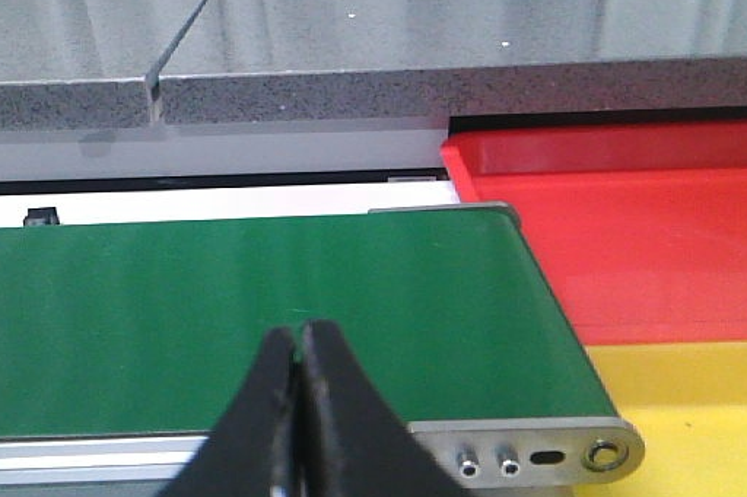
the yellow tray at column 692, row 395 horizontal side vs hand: right
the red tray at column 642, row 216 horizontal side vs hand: right
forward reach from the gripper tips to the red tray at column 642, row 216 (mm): 362
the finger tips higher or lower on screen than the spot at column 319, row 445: higher
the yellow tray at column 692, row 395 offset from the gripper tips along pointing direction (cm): 18.5
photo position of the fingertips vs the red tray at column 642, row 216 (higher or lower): lower
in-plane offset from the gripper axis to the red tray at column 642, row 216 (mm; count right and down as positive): 234, 123
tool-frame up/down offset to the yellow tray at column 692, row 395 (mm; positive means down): 139
